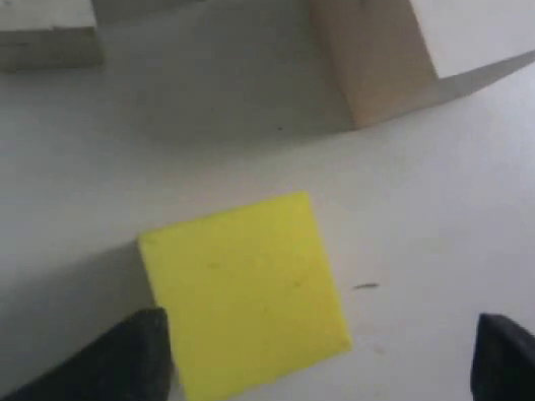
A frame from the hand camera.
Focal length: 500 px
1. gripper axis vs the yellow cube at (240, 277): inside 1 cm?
No
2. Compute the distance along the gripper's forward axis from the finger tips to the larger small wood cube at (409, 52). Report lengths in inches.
About 3.9 in.
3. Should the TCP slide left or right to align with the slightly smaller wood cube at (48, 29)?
Pretty sure it's left.
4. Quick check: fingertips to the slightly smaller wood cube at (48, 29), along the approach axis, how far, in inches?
3.5 in.
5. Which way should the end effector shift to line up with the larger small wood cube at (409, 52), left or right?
Hmm, right.
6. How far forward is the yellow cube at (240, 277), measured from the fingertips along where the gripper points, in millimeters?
Something like 50 mm.
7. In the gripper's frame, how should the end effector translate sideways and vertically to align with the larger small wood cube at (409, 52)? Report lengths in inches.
Shift 1.2 in to the right and 2.5 in up.
